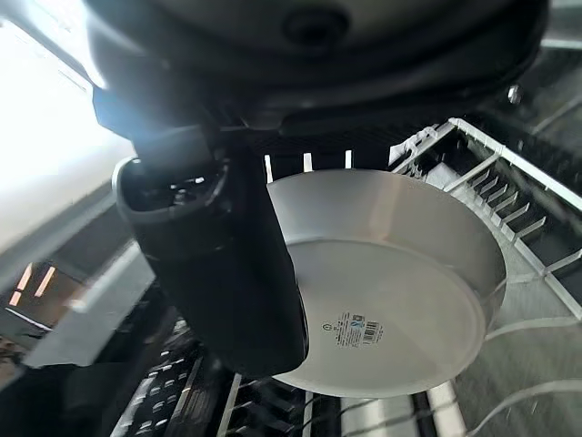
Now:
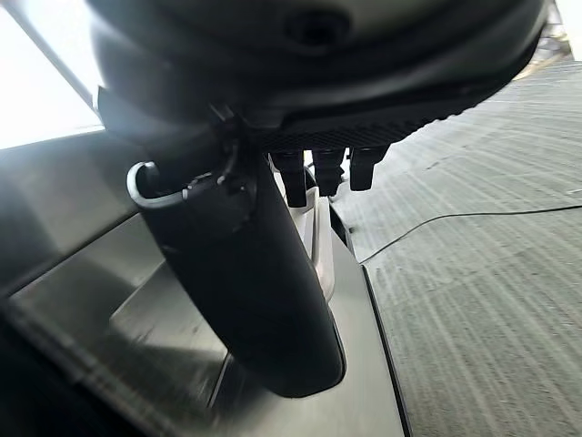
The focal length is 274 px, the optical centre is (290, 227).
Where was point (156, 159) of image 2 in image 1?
on the gripper
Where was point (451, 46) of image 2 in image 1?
on the gripper
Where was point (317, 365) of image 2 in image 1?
on the gripper
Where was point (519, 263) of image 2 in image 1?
out of view
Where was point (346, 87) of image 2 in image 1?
on the gripper
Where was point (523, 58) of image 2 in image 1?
on the gripper
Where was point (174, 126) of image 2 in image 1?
on the gripper
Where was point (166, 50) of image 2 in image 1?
on the gripper
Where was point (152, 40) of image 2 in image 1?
on the gripper
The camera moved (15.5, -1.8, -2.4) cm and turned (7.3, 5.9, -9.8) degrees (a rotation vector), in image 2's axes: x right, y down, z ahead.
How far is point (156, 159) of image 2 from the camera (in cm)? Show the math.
Same point in image 1: it moves with the camera, so can't triangulate
Depth ≈ 5.8 cm
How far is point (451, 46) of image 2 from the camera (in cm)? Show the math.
Same point in image 1: it moves with the camera, so can't triangulate
Depth ≈ 4.1 cm
